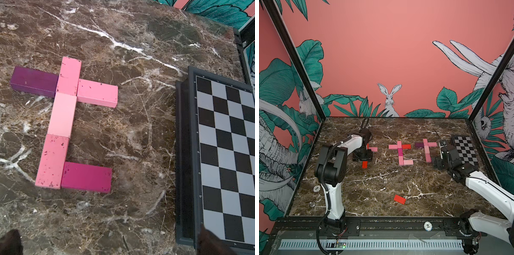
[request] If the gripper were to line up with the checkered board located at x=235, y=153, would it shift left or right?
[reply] Right.
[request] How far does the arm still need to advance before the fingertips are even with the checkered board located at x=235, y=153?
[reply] 15.6cm.
